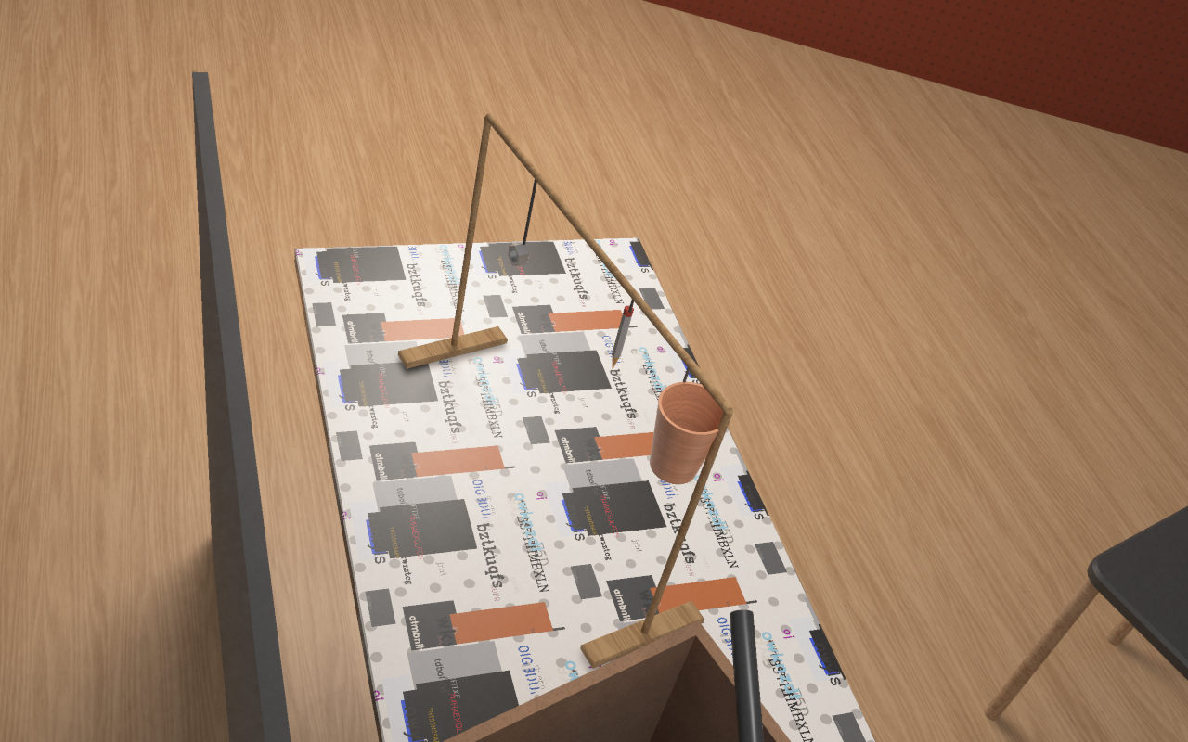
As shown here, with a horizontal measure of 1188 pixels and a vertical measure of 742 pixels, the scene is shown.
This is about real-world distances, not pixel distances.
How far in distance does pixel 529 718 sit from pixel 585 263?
972 mm

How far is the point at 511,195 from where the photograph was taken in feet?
10.627

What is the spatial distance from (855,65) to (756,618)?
9.833 feet

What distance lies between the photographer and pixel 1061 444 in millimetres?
2941

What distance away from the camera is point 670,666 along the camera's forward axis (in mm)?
1243

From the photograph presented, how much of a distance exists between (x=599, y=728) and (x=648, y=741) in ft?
0.447

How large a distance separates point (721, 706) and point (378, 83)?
8.724 feet

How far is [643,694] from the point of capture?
4.116 ft

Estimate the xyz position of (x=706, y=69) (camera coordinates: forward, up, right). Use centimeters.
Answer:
(391.6, 96.4, 36.0)

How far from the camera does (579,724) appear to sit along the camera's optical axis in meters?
1.212

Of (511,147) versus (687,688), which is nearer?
(687,688)

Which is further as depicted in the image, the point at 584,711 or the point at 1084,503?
the point at 1084,503

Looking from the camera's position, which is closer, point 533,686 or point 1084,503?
point 533,686

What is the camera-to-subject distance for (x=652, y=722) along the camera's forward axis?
132.7 centimetres

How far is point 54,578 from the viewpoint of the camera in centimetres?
217.3

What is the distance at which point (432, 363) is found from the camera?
1.741m

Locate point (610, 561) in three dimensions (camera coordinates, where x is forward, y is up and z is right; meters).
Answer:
(1.548, -0.241, 0.020)

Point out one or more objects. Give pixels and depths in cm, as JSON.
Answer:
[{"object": "pencil", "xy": [621, 335], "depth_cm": 134.6}]
